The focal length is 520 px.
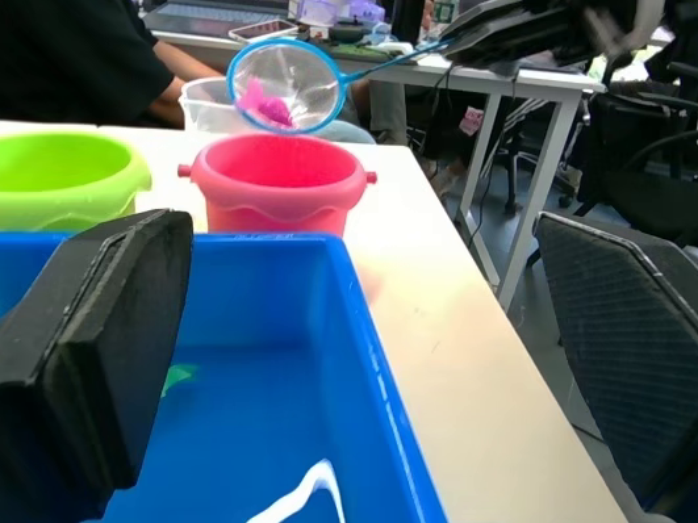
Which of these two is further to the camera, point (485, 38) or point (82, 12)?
point (82, 12)

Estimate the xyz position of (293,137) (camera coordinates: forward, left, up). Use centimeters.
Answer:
(37.4, 4.1, 9.1)

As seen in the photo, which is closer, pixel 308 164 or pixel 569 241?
pixel 569 241

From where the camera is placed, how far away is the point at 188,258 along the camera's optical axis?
0.097m

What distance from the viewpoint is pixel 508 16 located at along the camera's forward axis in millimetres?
306

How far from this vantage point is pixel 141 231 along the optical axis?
0.245 feet

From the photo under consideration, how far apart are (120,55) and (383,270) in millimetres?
686

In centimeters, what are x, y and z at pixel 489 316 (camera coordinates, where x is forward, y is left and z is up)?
(39.5, -10.6, -4.1)

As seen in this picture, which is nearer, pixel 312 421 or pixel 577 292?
pixel 577 292

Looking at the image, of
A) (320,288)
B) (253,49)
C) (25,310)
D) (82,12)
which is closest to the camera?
(25,310)

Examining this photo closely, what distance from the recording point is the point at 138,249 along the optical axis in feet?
0.232

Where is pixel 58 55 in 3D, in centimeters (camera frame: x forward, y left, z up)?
(82.1, 47.8, 33.8)

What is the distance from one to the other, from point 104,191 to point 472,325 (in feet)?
0.866

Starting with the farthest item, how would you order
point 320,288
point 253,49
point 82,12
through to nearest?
point 82,12
point 253,49
point 320,288

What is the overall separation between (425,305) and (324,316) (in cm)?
13.4

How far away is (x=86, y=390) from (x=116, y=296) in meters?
0.012

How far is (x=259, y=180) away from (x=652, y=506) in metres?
0.342

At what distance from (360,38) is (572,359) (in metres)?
1.267

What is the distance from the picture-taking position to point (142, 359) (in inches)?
2.77

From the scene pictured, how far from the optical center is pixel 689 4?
29.7cm

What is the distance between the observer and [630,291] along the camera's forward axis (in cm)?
7.3

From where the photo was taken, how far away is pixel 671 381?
0.066 m

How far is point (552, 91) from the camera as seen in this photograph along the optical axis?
1227 millimetres
